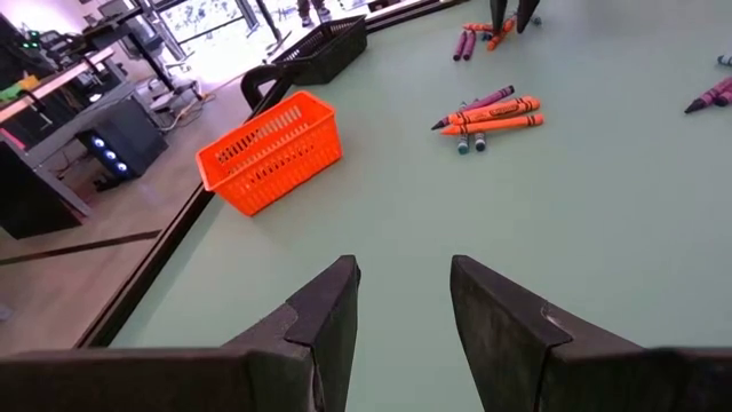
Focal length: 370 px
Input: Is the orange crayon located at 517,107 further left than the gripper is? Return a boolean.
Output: False
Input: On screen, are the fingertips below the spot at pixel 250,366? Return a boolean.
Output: False
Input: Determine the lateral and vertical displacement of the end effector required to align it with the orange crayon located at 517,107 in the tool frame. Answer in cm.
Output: right: 13.3, up: 2.7
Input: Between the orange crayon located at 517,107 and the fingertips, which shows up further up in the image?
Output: The orange crayon located at 517,107
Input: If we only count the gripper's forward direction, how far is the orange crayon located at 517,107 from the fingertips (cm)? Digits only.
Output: 27.5
